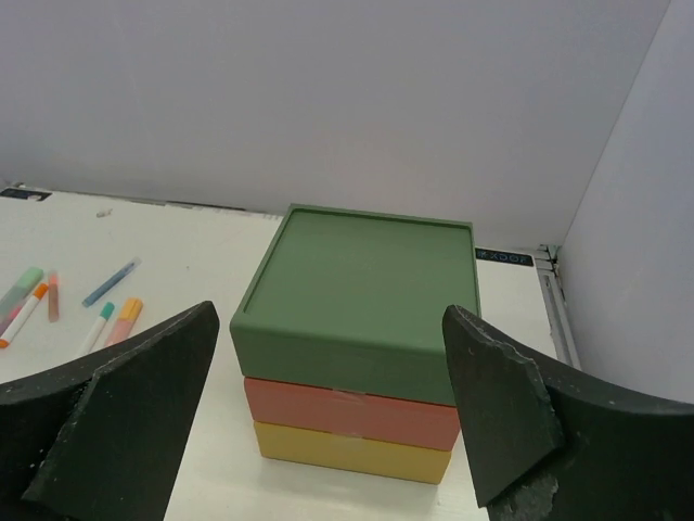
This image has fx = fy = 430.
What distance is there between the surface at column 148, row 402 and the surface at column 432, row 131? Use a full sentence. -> Measured in 3D, the distance from the surface at column 148, row 402 to the surface at column 432, row 131 is 69.7 centimetres.
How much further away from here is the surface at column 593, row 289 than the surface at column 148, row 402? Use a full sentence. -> In this image, the surface at column 593, row 289 is behind the surface at column 148, row 402 by roughly 54.2 centimetres.
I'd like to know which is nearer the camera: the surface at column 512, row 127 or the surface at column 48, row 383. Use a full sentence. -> Looking at the surface at column 512, row 127 and the surface at column 48, row 383, what sits nearer the lens is the surface at column 48, row 383.
